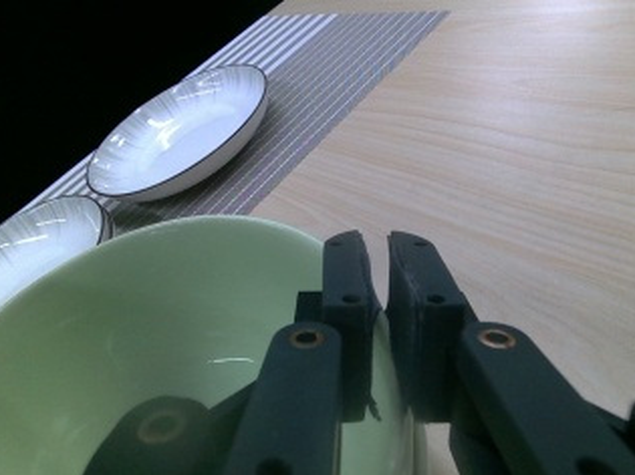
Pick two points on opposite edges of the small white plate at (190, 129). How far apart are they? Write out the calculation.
Physical span ≈ 17.4 cm
Edge pixels: (98, 192), (267, 79)
Apparent span = sqrt((267 - 98)^2 + (192 - 79)^2) = 203 px
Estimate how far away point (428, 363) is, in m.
0.079
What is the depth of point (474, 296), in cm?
20.7
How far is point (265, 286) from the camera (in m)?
0.162
